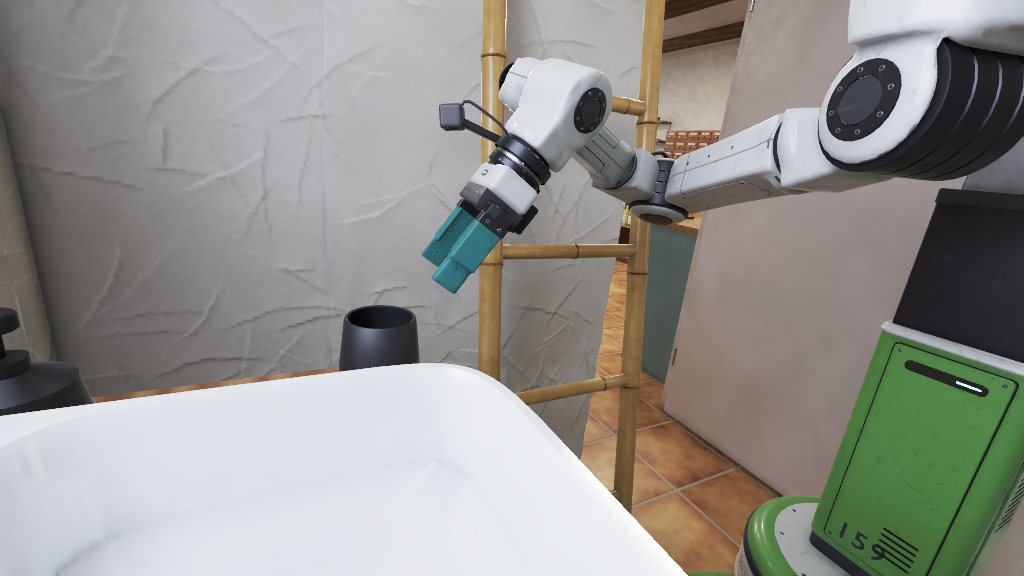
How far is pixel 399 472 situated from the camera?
343 mm

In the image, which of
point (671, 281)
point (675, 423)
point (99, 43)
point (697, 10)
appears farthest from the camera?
point (697, 10)

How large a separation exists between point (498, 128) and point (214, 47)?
0.440 metres

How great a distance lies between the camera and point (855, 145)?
1.227 feet

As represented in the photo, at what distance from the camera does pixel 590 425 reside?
1987 mm

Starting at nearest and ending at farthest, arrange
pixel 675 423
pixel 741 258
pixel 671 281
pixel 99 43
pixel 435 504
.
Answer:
pixel 435 504 < pixel 99 43 < pixel 741 258 < pixel 675 423 < pixel 671 281

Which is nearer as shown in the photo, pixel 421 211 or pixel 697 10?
pixel 421 211

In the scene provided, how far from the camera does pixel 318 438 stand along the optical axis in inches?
12.44

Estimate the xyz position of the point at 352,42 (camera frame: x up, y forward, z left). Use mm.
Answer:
(409, 728, 266)

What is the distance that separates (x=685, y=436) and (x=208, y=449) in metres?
2.037

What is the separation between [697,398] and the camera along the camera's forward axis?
1.974 metres

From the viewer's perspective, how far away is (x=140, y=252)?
2.241 ft

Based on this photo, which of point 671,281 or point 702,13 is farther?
point 702,13

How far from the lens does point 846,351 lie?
1439 mm

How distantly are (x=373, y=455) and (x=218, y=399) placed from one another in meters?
0.114

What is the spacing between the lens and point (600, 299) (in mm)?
1156

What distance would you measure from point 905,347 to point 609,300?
3.222 m

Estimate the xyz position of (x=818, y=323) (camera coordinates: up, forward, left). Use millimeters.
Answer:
(-123, 1510, -1061)

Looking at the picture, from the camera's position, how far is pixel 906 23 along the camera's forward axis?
1.075 ft

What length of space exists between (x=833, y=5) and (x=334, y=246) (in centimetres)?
172.8

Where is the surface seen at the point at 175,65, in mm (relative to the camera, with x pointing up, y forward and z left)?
(325, 637, 491)

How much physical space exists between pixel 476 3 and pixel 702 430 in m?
1.881
